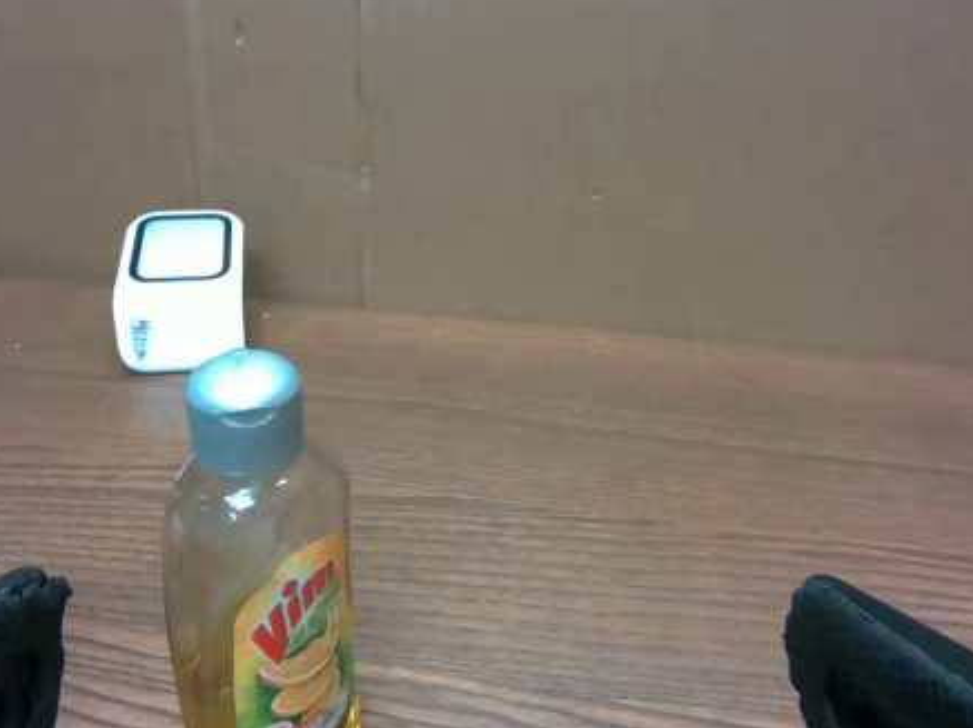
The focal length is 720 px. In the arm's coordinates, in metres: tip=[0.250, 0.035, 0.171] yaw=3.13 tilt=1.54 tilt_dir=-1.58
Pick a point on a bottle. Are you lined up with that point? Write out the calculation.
Bottle: pixel (259, 506)
Spot straight below the gripper: below the picture
Offset right in the picture ≈ -0.050 m
Offset up in the picture ≈ 0.086 m
Picture right, in the arm's axes = (cos(yaw), sin(yaw)) = (cos(3.13), sin(3.13)) = (-1.000, 0.012)
Picture up, in the arm's axes = (-sin(yaw), cos(yaw)) = (-0.012, -1.000)
Move = offset right × picture right + offset up × picture up = -0.050 × (-1.000, 0.012) + 0.086 × (-0.012, -1.000) = (0.049, -0.087) m
New position = tip + move = (0.250, 0.035) + (0.049, -0.087) = (0.299, -0.052) m
Distance to move = √(0.049² + (-0.087)²) = 0.100 m
Lined up (within 0.02 m)? 0.100 ≥ 0.02, so no
